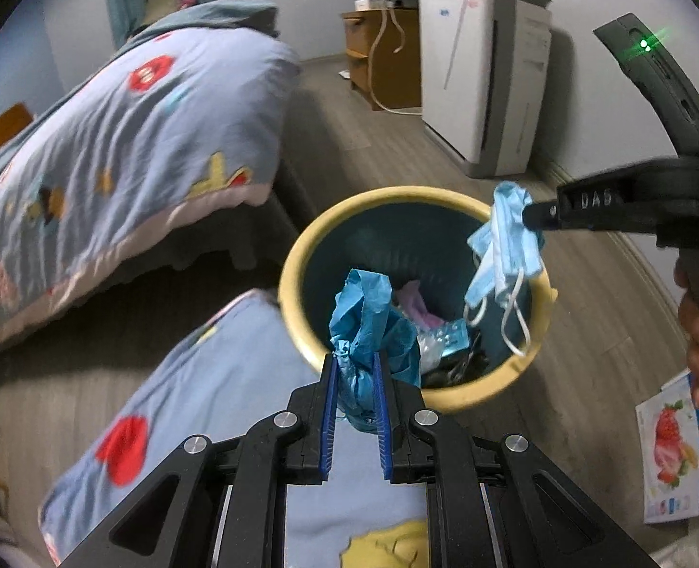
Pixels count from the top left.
- larger camera distance the crumpled blue glove at pixel (x=368, y=327) or the blue cartoon quilt at pixel (x=203, y=404): The blue cartoon quilt.
- distance from camera to the white appliance at pixel (x=481, y=72): 544 mm.
- the yellow-rimmed teal trash bin at pixel (x=304, y=240) z distance from camera: 309 mm.
- the mask at pixel (x=506, y=250) depth estimate: 174 mm.
- farther target (the point at (x=252, y=476), the point at (x=294, y=488)): The point at (x=294, y=488).
- the point at (x=303, y=536) depth estimate: 164 mm.
